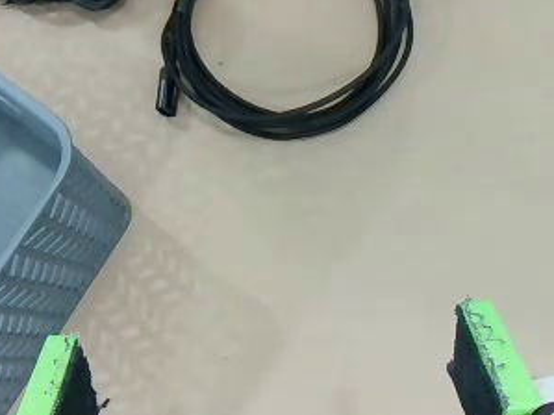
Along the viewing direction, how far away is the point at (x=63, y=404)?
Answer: About 0.117 m
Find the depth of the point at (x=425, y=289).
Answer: About 0.398 m
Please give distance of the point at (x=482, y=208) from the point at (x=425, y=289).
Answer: About 0.063 m
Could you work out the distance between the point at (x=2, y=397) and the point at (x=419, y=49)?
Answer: About 0.353 m
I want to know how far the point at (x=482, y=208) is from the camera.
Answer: About 0.404 m
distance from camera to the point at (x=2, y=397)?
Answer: About 0.386 m
